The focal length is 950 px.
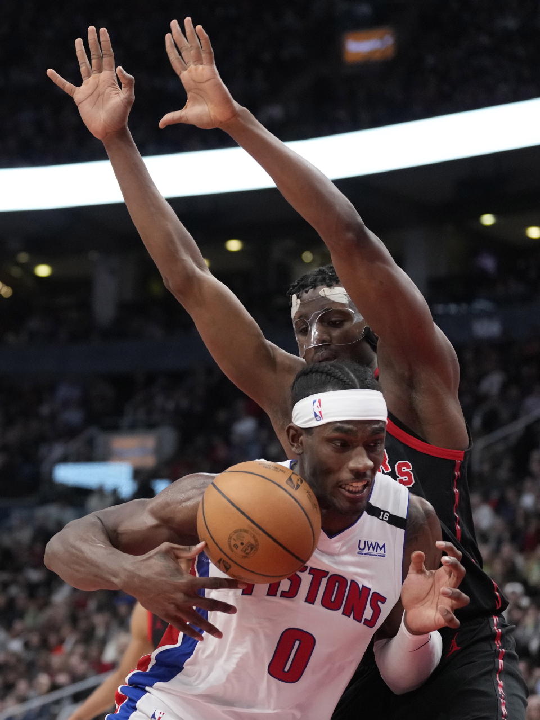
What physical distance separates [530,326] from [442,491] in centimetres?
1312

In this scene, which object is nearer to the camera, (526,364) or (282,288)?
(526,364)

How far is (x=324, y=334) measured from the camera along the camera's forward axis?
3574mm

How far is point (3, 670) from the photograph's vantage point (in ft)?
41.8

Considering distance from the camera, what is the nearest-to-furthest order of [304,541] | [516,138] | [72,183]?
[304,541] → [516,138] → [72,183]

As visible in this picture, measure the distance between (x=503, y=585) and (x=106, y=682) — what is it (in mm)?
6022

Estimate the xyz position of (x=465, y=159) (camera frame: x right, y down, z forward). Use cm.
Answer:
(329, -337, 1590)

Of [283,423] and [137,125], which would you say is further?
[137,125]

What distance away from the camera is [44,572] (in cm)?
1588

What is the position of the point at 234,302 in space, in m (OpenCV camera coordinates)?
(-0.14, -0.23, 3.81)

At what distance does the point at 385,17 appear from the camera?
19.0 meters

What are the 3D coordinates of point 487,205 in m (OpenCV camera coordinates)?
(3.98, -2.83, 17.30)

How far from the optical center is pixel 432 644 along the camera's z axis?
3.15m

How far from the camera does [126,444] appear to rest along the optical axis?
18.7 m

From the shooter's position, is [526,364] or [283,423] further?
[526,364]

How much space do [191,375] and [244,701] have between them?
18048 mm

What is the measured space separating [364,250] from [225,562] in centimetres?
131

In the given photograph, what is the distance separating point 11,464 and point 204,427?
401 centimetres

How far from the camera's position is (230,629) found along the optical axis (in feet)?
9.44

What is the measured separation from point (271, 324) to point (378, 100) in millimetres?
4724

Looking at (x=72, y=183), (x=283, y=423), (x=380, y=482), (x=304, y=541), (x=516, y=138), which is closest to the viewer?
(x=304, y=541)

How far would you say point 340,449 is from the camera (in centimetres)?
280

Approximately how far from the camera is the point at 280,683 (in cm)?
287
